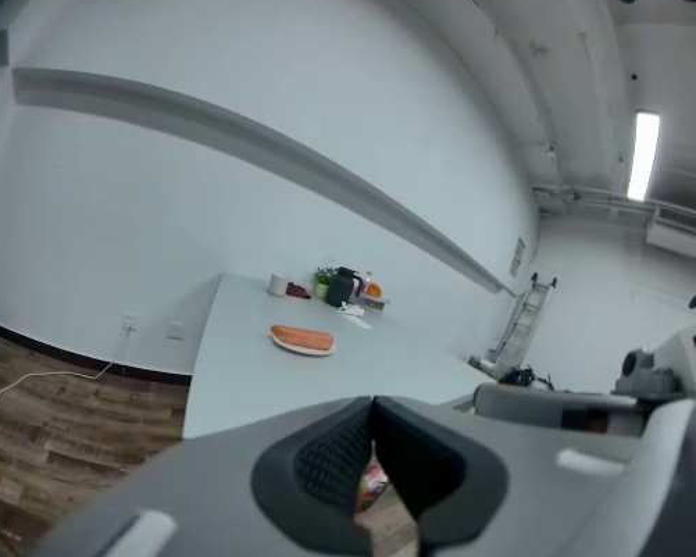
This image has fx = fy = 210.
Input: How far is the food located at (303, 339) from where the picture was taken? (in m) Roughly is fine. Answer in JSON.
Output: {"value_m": 0.5}
